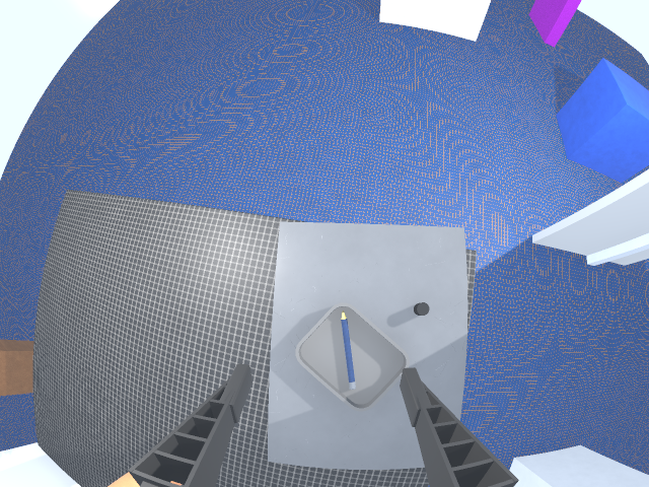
(1) What's the distance to the cap at pixel (421, 308) from the camera position (cm)?
Solution: 35.4 centimeters
(2) At what distance from the camera does the pen at pixel (348, 352) appear (cm)?
Solution: 35.6 centimeters
(3) What's the distance to the tray at pixel (367, 357) from the camera position (cm)?
Solution: 36.0 centimeters
